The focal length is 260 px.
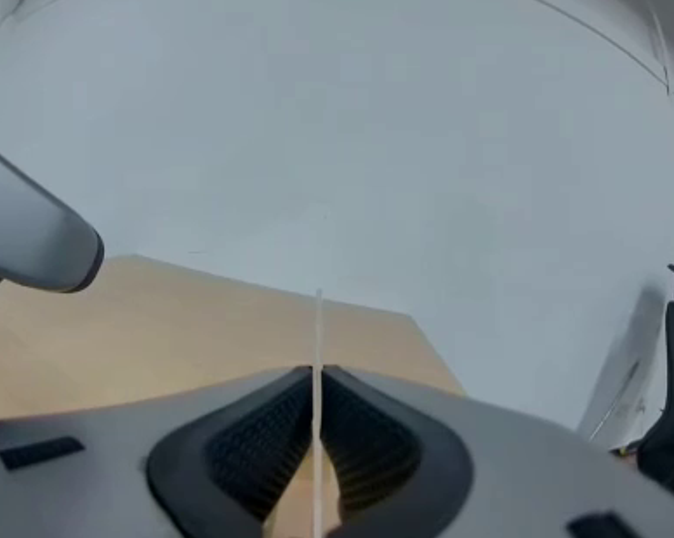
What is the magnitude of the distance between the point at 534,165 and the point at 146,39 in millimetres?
1520

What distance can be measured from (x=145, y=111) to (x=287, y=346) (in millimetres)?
937

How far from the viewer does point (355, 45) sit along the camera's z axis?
2.233 ft

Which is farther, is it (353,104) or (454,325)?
(454,325)

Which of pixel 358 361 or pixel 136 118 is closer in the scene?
pixel 358 361

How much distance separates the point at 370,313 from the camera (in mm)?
788

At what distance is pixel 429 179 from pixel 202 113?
77.5 centimetres

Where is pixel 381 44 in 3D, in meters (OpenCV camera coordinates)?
(0.162, -0.735, 0.681)

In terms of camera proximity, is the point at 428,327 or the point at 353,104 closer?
the point at 353,104

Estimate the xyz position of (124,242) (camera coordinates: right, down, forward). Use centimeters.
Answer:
(-77.7, -8.4, 77.9)

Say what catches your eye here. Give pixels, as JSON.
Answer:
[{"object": "card", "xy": [318, 325]}]

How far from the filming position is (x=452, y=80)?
708mm

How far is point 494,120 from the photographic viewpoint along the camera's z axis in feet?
2.408

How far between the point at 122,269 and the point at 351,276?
697mm

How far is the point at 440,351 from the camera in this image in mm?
878

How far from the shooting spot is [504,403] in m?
0.939

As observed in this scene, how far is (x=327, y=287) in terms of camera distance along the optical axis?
0.830 meters

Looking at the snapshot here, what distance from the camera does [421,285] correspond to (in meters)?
0.833
